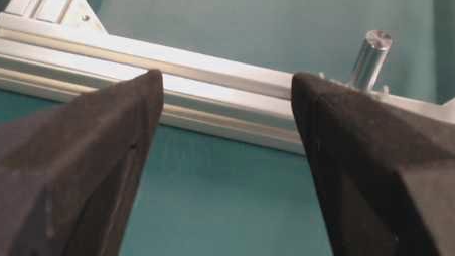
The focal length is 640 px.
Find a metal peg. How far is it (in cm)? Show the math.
Pixel: (377, 42)
Edges: (359, 56), (381, 64)
Span in the image = √((381 - 359)² + (64 - 56)²) = 23 px
Physical span ≈ 1.1 cm
Distance = focal length × physical span / span in the image = 640 × 1.1 / 23 = 30.6 cm
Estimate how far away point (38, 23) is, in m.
0.36
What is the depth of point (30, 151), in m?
0.09
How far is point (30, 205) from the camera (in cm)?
7.2
